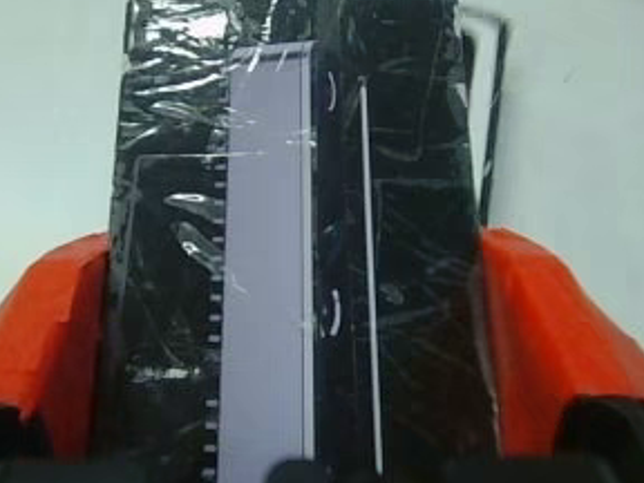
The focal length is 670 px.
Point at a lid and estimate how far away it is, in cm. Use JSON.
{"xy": [294, 264], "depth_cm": 11.1}
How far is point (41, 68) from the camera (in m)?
0.229
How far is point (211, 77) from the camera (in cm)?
12.5
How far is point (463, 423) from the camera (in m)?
0.102
